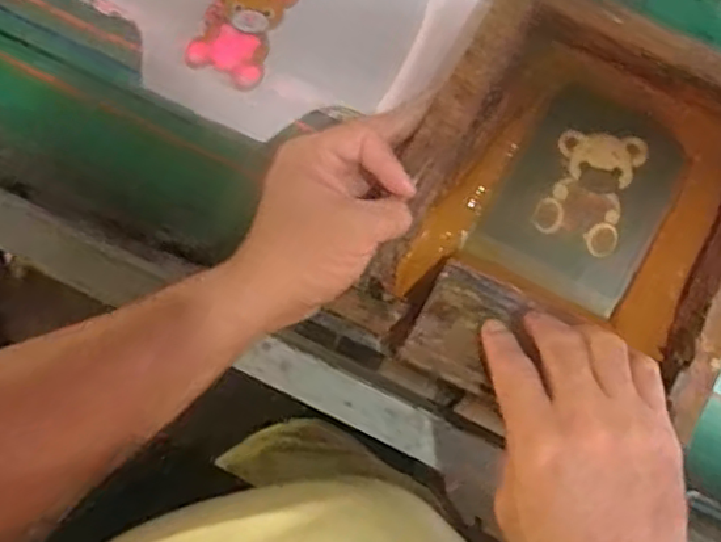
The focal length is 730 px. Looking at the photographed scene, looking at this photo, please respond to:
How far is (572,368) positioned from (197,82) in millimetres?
340

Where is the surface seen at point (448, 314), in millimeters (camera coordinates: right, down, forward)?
(55, 25, 446)

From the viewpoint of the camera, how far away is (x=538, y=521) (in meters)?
0.365

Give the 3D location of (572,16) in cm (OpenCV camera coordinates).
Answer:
(14.3, -17.3, 46.3)

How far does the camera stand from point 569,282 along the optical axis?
1.602ft

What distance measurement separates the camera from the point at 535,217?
0.494 metres

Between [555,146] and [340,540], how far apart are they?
280mm

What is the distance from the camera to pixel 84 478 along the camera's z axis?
433 mm

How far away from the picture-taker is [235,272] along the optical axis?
44.2cm

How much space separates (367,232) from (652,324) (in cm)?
19.6

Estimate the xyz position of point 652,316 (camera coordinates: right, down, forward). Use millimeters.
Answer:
(193, 31, 466)

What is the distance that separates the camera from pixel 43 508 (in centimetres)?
42.6

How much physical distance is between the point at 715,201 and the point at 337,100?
0.277 meters

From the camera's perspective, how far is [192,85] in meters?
0.548

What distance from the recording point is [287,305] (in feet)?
1.474

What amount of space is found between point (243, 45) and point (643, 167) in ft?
0.994

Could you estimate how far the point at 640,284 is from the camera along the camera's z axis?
0.476 metres
